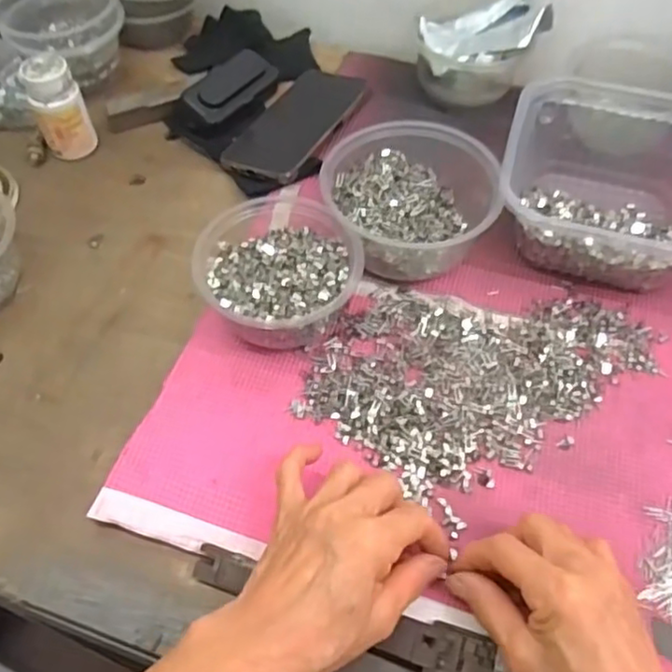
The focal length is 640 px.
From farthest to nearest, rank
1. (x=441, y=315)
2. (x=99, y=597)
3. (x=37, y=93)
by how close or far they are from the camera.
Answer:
(x=37, y=93)
(x=441, y=315)
(x=99, y=597)

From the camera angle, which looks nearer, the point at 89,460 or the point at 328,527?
the point at 328,527

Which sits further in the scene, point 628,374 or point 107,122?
point 107,122

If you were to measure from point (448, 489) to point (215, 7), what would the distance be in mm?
581

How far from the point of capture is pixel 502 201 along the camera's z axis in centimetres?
46.5

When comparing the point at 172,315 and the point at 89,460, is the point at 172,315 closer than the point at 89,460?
No

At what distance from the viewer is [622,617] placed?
0.301 m

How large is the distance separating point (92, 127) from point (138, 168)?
0.063 metres

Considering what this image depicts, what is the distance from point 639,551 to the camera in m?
0.389

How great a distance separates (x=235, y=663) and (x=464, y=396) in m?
0.228

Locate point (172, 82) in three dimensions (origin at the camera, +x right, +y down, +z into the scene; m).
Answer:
(-0.162, -0.251, 0.637)

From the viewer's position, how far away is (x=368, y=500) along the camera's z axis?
1.154 feet

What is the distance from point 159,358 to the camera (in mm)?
469

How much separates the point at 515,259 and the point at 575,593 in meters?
0.277

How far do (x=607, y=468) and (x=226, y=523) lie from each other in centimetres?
24.8

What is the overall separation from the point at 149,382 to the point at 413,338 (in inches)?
7.61

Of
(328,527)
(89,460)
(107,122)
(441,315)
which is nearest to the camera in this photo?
(328,527)

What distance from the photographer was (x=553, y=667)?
11.71 inches

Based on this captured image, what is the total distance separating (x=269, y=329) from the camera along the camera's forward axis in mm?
425

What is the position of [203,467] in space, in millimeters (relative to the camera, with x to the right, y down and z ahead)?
(-86, 85, 417)

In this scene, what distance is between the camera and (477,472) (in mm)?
415

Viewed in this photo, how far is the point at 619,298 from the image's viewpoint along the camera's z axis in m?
0.498

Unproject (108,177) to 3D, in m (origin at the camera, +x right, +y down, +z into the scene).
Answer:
(-0.208, -0.145, 0.588)
